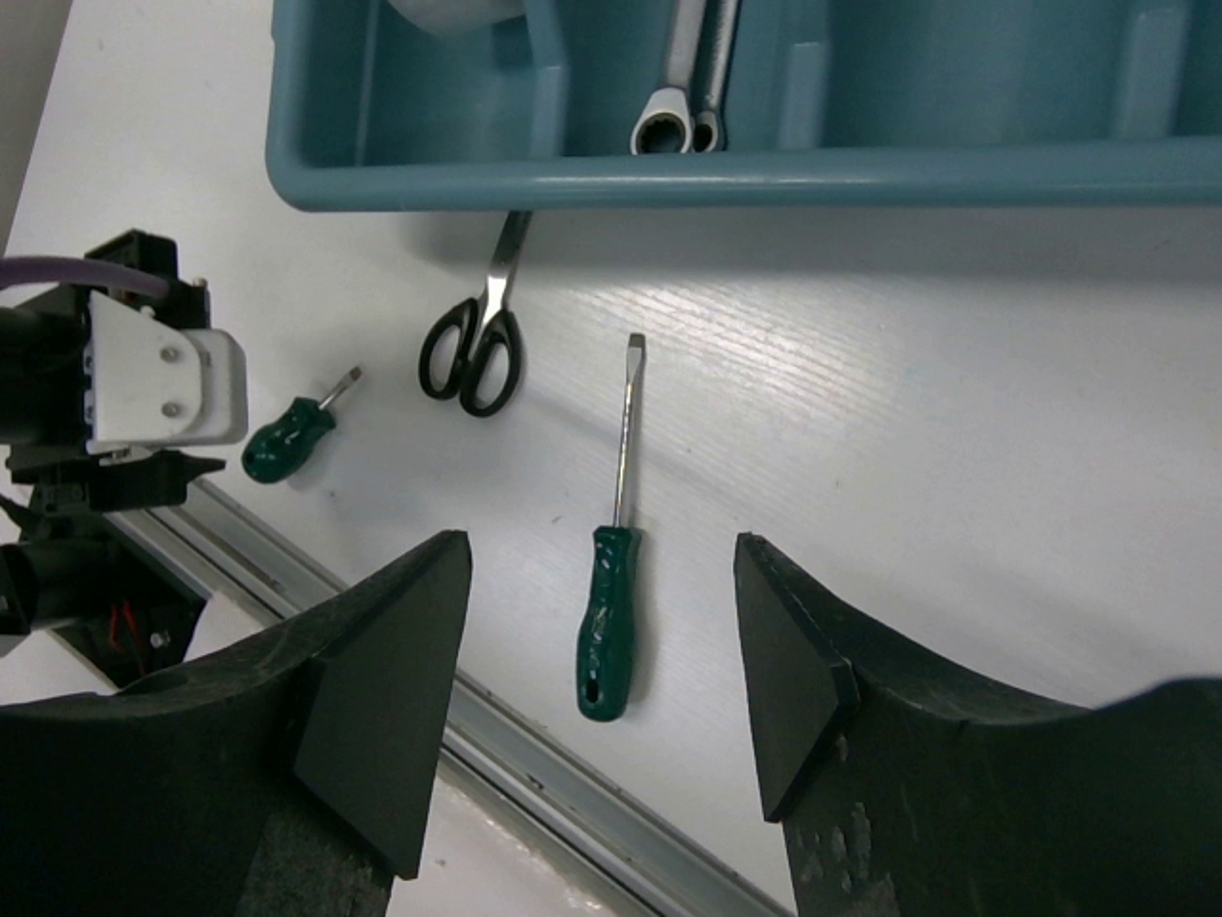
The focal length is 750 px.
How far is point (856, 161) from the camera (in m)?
0.260
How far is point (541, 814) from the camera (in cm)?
41.8
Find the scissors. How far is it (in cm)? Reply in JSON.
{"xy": [485, 325], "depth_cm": 41.9}
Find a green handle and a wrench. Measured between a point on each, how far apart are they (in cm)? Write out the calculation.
Green handle: at (608, 629), depth ≈ 37.1 cm
Wrench: at (663, 128), depth ≈ 36.6 cm
Gap in the image plane ≈ 24.7 cm
Depth gap = 37.1 − 36.6 = 0.5 cm
Distance = √(gap in the image plane² + depth gap²) = √(24.7² + 0.5²) = 24.7 cm
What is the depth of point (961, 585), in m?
0.329
